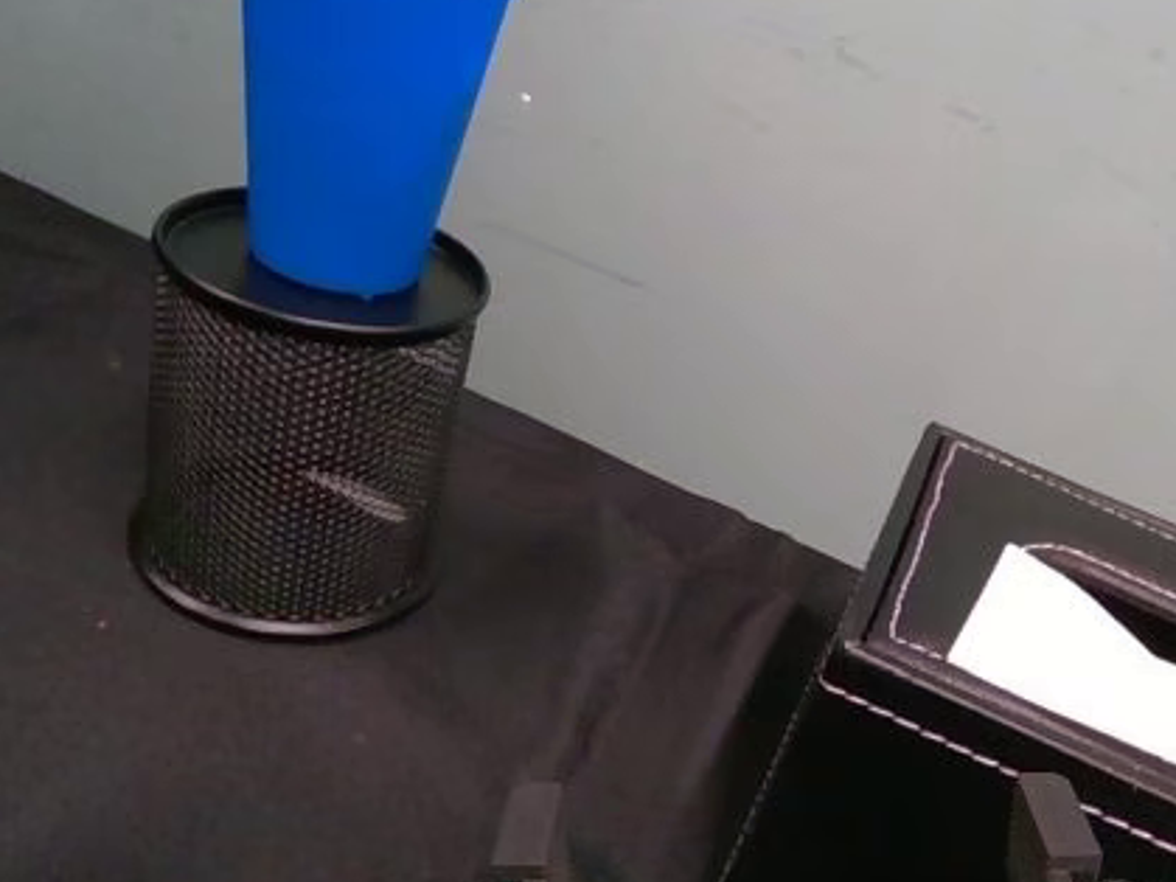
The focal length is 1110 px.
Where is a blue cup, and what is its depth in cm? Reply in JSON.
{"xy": [369, 15], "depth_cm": 23.6}
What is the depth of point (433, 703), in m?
0.301
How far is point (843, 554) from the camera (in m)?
0.772
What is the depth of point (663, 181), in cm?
70.2
